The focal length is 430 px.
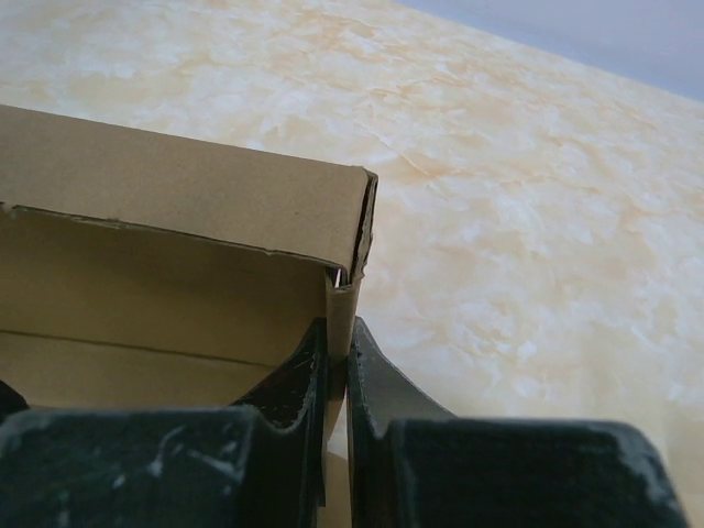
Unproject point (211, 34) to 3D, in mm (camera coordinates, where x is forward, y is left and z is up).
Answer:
(368, 121, 201)

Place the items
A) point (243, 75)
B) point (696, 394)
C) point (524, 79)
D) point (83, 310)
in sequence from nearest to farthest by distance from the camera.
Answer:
point (83, 310)
point (696, 394)
point (243, 75)
point (524, 79)

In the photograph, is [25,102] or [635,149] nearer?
[25,102]

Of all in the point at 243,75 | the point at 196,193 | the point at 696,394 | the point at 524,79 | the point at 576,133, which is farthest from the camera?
the point at 524,79

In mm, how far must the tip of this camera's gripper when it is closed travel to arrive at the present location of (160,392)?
82

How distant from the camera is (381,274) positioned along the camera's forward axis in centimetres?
24.7

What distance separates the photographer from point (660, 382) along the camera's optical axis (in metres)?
0.233

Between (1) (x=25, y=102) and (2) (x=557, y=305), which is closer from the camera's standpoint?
(2) (x=557, y=305)

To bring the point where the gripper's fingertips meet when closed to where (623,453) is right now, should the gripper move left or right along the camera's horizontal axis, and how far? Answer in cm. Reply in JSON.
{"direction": "right", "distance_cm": 2.4}

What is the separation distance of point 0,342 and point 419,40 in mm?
411

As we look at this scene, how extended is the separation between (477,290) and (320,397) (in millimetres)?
187

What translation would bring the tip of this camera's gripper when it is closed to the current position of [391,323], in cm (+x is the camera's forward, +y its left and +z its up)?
(8.0, -2.4, -1.0)

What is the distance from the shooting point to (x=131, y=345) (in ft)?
0.559

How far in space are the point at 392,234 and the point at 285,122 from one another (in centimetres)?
12.2

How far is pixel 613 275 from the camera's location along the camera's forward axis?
275mm

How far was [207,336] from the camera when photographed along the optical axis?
15.9 cm

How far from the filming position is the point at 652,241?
30.0cm

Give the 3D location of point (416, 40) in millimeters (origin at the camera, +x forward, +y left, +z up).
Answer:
(418, -63, 222)

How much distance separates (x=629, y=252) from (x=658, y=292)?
0.105ft

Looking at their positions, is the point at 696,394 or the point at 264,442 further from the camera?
the point at 696,394

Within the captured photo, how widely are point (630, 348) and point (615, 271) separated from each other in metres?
0.056

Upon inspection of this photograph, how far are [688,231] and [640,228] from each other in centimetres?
3.9

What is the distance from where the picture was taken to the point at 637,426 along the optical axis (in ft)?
0.709

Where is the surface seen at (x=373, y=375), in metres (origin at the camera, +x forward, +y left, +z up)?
(0.094, -0.005, -0.023)

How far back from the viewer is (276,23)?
396 millimetres

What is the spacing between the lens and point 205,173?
8.8cm

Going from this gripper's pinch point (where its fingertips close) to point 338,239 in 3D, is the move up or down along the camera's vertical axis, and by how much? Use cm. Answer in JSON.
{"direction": "up", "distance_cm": 2.6}
